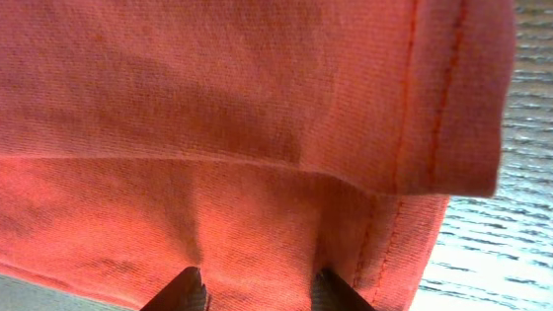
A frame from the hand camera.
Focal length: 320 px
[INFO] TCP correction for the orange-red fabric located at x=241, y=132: Left 0.1 inches / up 1.8 inches
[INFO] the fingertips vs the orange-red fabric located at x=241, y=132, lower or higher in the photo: Lower
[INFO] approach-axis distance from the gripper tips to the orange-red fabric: 0.3 inches
